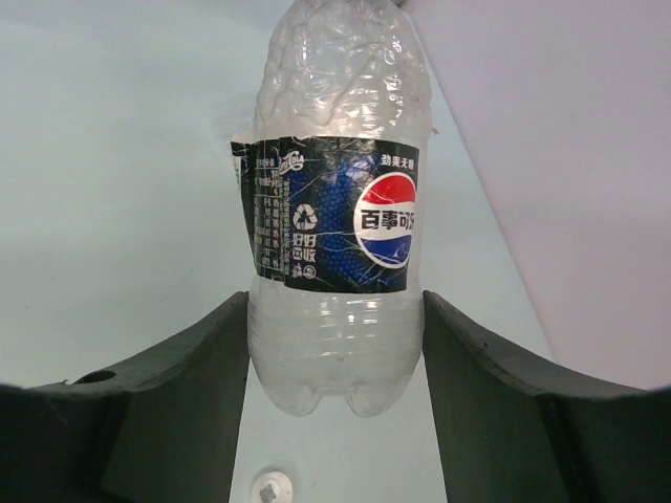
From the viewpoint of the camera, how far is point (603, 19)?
585mm

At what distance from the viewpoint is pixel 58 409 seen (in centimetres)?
4.6

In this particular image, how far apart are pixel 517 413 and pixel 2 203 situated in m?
0.339

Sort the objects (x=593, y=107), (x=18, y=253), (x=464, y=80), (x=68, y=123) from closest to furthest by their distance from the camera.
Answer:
(x=18, y=253) < (x=68, y=123) < (x=593, y=107) < (x=464, y=80)

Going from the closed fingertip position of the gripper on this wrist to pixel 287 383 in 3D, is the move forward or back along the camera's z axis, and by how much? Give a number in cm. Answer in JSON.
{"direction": "back", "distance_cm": 2.7}

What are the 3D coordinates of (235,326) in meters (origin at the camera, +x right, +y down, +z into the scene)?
(-0.031, 0.021, 0.119)

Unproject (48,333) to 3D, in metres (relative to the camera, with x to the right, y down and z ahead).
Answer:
(-0.190, 0.052, 0.264)

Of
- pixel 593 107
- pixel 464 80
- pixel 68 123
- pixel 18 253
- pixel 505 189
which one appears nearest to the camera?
pixel 18 253

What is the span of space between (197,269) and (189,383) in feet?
0.900

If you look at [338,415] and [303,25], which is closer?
[303,25]

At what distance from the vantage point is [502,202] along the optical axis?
2.347ft

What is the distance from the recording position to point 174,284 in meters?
0.327

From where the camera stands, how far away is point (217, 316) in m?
0.115

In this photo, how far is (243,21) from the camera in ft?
1.659

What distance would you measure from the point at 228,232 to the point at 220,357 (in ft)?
0.929

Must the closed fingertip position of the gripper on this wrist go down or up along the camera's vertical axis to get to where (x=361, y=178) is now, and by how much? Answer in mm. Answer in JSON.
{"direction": "up", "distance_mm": 37}

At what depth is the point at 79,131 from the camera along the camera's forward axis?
0.327m

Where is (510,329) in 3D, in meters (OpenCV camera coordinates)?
(0.250, 0.111, 0.601)

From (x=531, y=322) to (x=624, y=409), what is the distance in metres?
0.669

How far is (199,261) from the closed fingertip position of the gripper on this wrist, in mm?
231

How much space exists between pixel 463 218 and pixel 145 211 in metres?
0.471

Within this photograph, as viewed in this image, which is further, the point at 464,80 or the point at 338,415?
the point at 464,80

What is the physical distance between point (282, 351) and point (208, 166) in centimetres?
31.2

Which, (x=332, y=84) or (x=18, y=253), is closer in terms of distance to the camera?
(x=332, y=84)

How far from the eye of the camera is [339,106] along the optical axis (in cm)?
11.3

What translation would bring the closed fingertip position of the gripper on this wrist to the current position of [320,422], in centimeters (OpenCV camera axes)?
(-1.6, 13.1, 20.8)

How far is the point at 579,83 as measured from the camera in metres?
0.613
